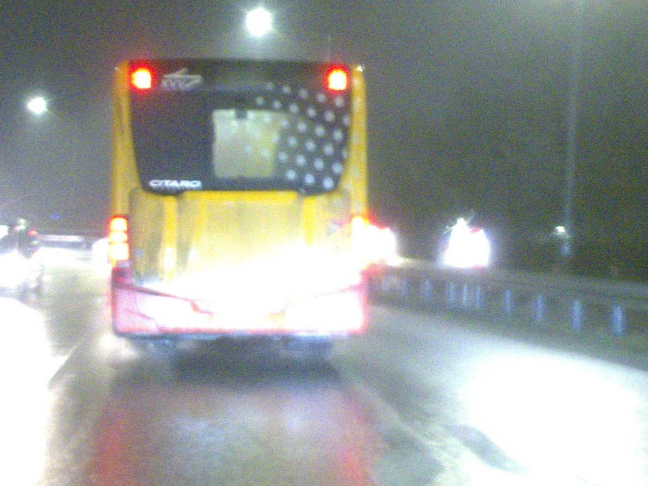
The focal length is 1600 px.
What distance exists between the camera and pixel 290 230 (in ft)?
49.2

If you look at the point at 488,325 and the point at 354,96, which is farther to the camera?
the point at 488,325

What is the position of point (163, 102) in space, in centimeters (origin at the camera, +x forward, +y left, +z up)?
(1486, 149, 130)

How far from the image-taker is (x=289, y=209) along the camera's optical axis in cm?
1498

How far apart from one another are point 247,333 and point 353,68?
8.77ft

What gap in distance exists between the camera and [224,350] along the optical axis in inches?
591

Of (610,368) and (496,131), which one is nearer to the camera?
(610,368)

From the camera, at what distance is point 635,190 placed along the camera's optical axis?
136ft

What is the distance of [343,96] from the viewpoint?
49.3ft

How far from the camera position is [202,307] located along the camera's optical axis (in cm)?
1494

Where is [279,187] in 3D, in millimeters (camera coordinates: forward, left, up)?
(14989, 418, 517)

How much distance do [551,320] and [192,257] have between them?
856 centimetres

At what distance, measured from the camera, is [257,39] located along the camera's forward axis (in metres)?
14.3

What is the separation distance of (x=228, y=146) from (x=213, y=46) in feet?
3.07

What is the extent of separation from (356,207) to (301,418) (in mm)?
2047

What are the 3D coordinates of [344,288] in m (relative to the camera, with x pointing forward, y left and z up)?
(15.07, -0.19, -0.42)

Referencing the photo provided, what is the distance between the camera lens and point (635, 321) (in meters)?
19.5

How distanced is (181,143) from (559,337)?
697 cm

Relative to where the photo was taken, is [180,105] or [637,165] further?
[637,165]

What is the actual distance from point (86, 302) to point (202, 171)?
5.32ft

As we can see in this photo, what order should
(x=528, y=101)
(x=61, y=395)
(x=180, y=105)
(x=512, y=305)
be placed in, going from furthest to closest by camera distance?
1. (x=528, y=101)
2. (x=512, y=305)
3. (x=180, y=105)
4. (x=61, y=395)

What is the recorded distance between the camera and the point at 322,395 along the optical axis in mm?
15074

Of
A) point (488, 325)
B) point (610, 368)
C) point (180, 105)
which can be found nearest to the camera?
point (180, 105)
